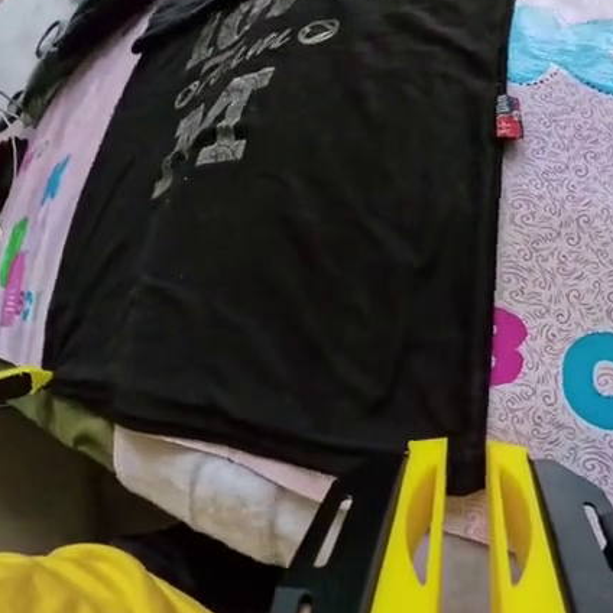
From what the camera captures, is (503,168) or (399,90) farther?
(399,90)

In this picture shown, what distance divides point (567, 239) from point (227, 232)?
10.41 inches

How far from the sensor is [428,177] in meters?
0.259

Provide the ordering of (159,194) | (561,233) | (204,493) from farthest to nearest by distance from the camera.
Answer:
(159,194)
(204,493)
(561,233)

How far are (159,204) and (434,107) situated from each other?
314 mm

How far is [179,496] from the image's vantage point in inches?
13.92

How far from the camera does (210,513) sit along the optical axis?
1.070 feet

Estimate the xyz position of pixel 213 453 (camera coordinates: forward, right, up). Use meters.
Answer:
(0.331, -0.083, -0.115)

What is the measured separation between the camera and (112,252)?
526 mm

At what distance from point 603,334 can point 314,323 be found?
0.601 feet

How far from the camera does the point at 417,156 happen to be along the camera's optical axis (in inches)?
10.58

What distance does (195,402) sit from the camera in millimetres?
332

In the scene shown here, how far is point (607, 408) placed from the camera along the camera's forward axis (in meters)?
0.169

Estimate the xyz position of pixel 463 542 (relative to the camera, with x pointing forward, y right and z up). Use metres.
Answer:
(0.197, 0.087, -0.137)

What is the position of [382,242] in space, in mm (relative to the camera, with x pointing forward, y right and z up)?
(266, 47, 42)

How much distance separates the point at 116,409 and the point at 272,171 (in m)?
0.267

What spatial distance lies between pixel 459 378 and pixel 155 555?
456 mm

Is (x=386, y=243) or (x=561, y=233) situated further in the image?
(x=386, y=243)

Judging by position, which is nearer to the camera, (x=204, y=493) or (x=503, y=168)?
(x=503, y=168)

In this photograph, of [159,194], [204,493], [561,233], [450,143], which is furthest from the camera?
[159,194]

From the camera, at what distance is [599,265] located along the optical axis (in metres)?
0.193

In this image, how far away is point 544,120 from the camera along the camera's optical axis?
0.234 m

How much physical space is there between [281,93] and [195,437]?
0.305m
